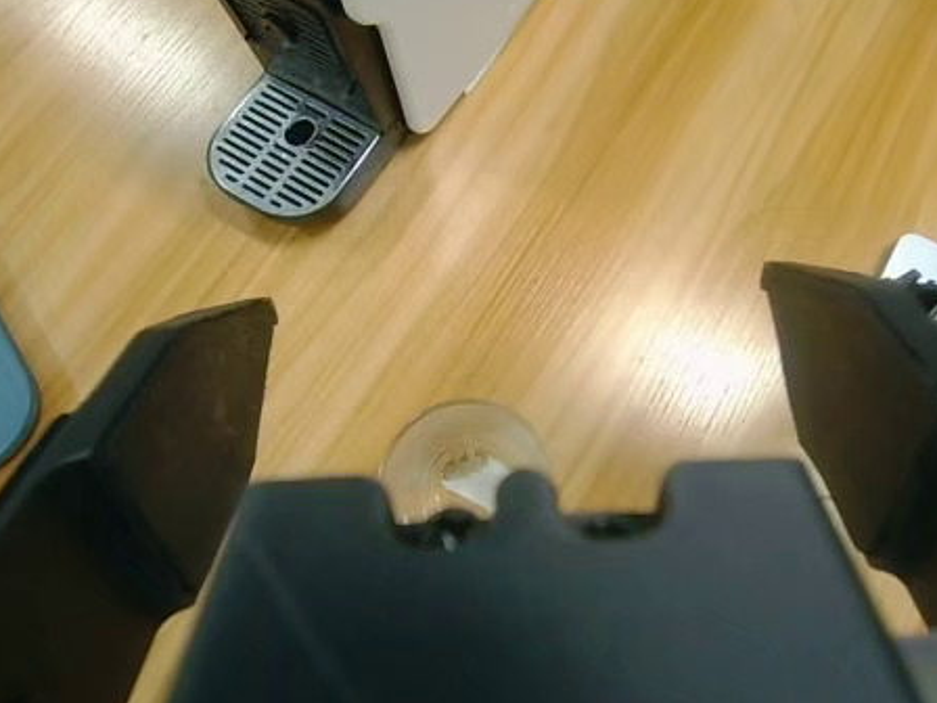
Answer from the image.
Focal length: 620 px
Question: In this gripper camera view, is the perforated metal drip tray @ (293, 157) too wide to fit between fingers that open to 70 millimetres? Yes or no?
Answer: Yes

Question: Right or left? Which way must the perforated metal drip tray @ (293, 157) be moved for it to appear horizontally centred in the photo?
Answer: Right

